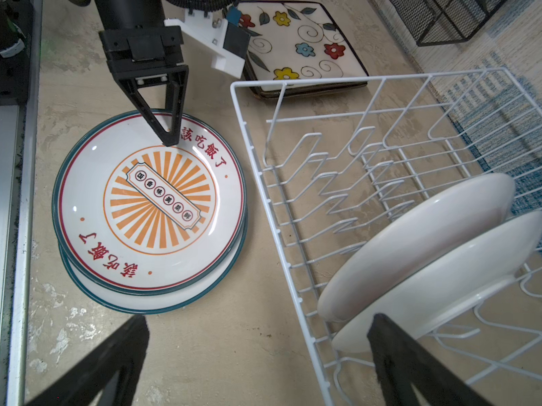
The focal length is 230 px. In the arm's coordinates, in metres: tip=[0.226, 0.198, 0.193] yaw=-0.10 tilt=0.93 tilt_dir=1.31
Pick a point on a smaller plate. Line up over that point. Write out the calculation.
Smaller plate: pixel (128, 303)
Spot straight below the gripper: (221, 323)
Offset right in the picture ≈ -0.095 m
Offset up in the picture ≈ 0.018 m
Picture right, in the arm's axes = (cos(yaw), sin(yaw)) = (cos(-0.10), sin(-0.10)) = (0.995, -0.100)
Picture up, in the arm's axes = (-sin(yaw), cos(yaw)) = (0.100, 0.995)
Move = offset right * picture right + offset up * picture up = -0.095 * (0.995, -0.100) + 0.018 * (0.100, 0.995) = (-0.093, 0.027) m
New position = tip + move = (0.226, 0.198) + (-0.093, 0.027) = (0.133, 0.225) m
Distance to move = sqrt((-0.093)^2 + 0.027^2) = 0.097 m
Lined up before the move (within 0.02 m)? 0.097 >= 0.02, so no
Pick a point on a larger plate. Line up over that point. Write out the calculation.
Larger plate: pixel (148, 203)
Spot straight below the gripper: (221, 323)
Offset right in the picture ≈ -0.096 m
Offset up in the picture ≈ 0.121 m
Picture right, in the arm's axes = (cos(yaw), sin(yaw)) = (cos(-0.10), sin(-0.10)) = (0.995, -0.100)
Picture up, in the arm's axes = (-sin(yaw), cos(yaw)) = (0.100, 0.995)
Move = offset right * picture right + offset up * picture up = -0.096 * (0.995, -0.100) + 0.121 * (0.100, 0.995) = (-0.083, 0.130) m
New position = tip + move = (0.226, 0.198) + (-0.083, 0.130) = (0.143, 0.328) m
Distance to move = sqrt((-0.083)^2 + 0.130^2) = 0.154 m
Lined up before the move (within 0.02 m)? 0.154 >= 0.02, so no
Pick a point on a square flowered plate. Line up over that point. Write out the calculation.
Square flowered plate: pixel (300, 47)
Spot straight below the gripper: (221, 323)
Offset right in the picture ≈ 0.110 m
Offset up in the picture ≈ 0.416 m
Picture right, in the arm's axes = (cos(yaw), sin(yaw)) = (cos(-0.10), sin(-0.10)) = (0.995, -0.100)
Picture up, in the arm's axes = (-sin(yaw), cos(yaw)) = (0.100, 0.995)
Move = offset right * picture right + offset up * picture up = 0.110 * (0.995, -0.100) + 0.416 * (0.100, 0.995) = (0.151, 0.403) m
New position = tip + move = (0.226, 0.198) + (0.151, 0.403) = (0.377, 0.601) m
Distance to move = sqrt(0.151^2 + 0.403^2) = 0.430 m
Lined up before the move (within 0.02 m)? 0.430 >= 0.02, so no
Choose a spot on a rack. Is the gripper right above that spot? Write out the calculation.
Rack: pixel (347, 166)
Spot straight below the gripper: (221, 323)
Offset right in the picture ≈ 0.185 m
Offset up in the picture ≈ 0.208 m
Picture right, in the arm's axes = (cos(yaw), sin(yaw)) = (cos(-0.10), sin(-0.10)) = (0.995, -0.100)
Picture up, in the arm's axes = (-sin(yaw), cos(yaw)) = (0.100, 0.995)
Move = offset right * picture right + offset up * picture up = 0.185 * (0.995, -0.100) + 0.208 * (0.100, 0.995) = (0.205, 0.188) m
New position = tip + move = (0.226, 0.198) + (0.205, 0.188) = (0.431, 0.386) m
Distance to move = sqrt(0.205^2 + 0.188^2) = 0.278 m
Lined up (within 0.02 m)? 0.278 >= 0.02, so no
